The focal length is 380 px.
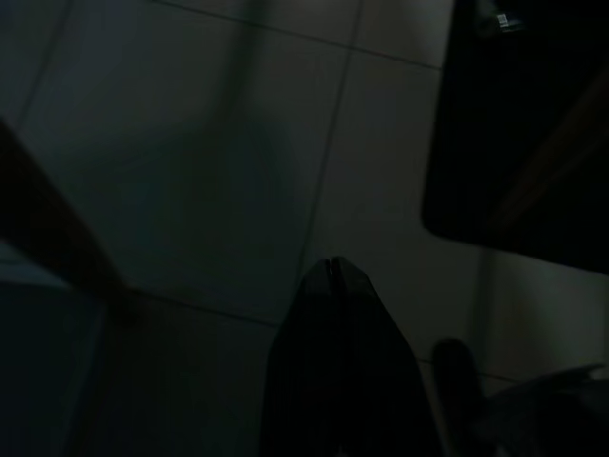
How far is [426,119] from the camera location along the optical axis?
2.610ft

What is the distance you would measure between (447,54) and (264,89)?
414mm

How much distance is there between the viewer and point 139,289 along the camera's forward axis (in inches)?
27.22

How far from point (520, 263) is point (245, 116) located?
0.636 metres

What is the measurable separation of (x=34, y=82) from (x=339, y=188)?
26.38 inches

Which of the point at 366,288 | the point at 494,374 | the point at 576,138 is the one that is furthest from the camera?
the point at 494,374

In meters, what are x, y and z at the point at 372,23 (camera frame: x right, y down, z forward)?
(0.157, -0.465, 0.836)

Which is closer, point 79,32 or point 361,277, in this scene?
point 361,277

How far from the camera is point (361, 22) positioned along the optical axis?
83.6cm

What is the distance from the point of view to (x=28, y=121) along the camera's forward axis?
2.507ft

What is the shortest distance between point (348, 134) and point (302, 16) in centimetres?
29.9

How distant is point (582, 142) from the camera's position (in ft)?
1.339

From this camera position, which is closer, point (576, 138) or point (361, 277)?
point (361, 277)

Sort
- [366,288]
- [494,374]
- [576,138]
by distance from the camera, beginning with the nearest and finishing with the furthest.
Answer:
[366,288] < [576,138] < [494,374]

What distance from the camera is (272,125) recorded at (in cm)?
78.4

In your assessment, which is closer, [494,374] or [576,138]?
[576,138]

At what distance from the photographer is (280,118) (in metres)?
0.787

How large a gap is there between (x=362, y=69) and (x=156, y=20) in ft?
1.521

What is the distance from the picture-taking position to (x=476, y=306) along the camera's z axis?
0.725m

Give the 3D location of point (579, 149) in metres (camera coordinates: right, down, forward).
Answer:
(0.311, -0.092, 0.417)

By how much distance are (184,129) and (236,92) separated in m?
0.134

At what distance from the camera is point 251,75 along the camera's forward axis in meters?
0.806

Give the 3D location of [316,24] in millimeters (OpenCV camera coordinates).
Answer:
(31, -459, 831)
